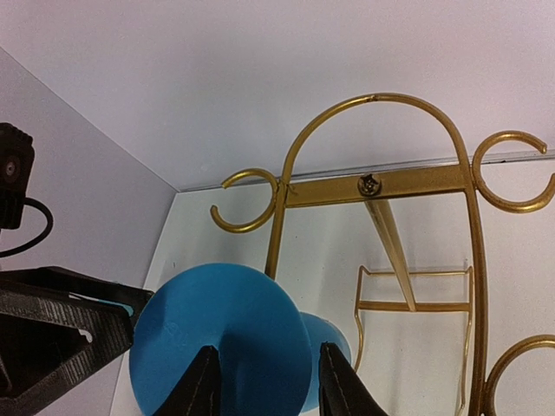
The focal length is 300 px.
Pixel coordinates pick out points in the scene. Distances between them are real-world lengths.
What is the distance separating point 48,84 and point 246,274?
0.65m

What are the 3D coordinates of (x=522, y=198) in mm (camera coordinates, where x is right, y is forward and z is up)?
(379, 340, 14)

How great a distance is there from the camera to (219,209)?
658 mm

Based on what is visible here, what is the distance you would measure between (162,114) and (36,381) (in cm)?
50.5

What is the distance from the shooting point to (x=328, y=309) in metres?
0.43

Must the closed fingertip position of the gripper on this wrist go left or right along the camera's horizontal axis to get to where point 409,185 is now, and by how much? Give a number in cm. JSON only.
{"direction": "right", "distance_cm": 5.3}

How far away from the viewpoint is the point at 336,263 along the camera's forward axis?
1.506 feet

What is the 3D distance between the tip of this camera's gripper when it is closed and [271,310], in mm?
18

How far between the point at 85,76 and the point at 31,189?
0.795ft

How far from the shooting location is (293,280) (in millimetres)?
483

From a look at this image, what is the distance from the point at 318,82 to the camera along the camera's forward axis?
389 mm

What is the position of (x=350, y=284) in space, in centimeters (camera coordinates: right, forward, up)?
(12.0, 43.0, -11.5)

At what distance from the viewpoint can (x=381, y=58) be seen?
32.7 centimetres

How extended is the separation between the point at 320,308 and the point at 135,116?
1.602 feet

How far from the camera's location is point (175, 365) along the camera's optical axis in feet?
0.32

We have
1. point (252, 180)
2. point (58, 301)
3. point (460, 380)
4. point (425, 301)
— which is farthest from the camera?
point (252, 180)

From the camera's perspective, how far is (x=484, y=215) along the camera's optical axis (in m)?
0.37

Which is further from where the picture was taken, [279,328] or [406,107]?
[406,107]

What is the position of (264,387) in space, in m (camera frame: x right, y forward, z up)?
(-0.002, 0.085, -0.059)

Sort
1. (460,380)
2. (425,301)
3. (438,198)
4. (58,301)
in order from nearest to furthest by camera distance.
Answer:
(58,301) < (460,380) < (425,301) < (438,198)

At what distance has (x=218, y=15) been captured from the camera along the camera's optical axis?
317mm

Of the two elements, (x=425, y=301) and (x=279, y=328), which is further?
(x=425, y=301)

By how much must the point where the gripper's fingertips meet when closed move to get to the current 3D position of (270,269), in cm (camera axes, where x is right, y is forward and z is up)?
(0.0, 2.4, 2.8)

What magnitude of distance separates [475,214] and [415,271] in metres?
0.34

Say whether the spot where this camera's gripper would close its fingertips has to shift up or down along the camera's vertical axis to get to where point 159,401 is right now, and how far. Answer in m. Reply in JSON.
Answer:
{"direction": "down", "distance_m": 0.020}

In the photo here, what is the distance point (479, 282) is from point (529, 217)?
0.40 meters

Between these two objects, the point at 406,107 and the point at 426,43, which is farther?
the point at 406,107
